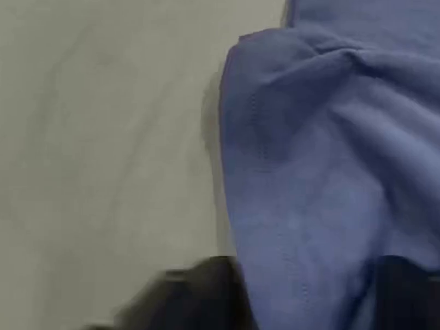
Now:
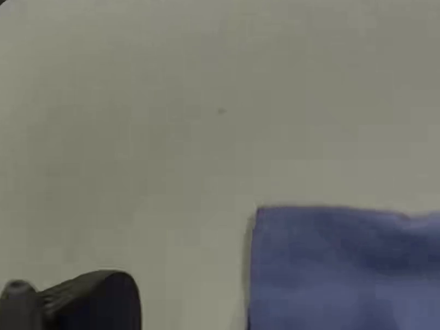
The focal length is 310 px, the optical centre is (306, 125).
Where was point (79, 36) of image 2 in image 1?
out of view
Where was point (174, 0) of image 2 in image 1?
out of view
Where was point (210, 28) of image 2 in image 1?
out of view
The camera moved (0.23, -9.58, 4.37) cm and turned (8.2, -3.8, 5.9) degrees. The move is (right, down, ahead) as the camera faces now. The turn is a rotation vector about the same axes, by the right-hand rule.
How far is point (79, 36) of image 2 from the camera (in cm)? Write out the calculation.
Match in image 1: out of view, so can't triangulate
Depth by eye ≈ 28.9 cm
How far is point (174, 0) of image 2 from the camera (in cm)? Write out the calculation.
Match in image 1: out of view, so can't triangulate
Depth by eye ≈ 32.0 cm
